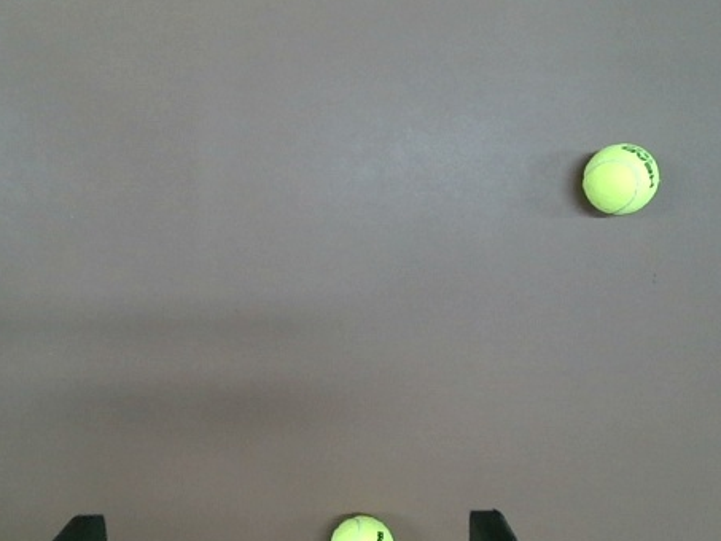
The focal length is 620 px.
> Can you tell how far pixel (3, 42) is from the camera?
602 millimetres
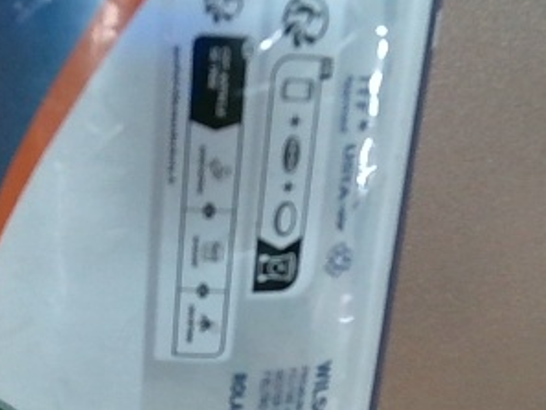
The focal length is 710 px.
> Can you tell how far the can at (204, 295) is from the camera?
88 millimetres
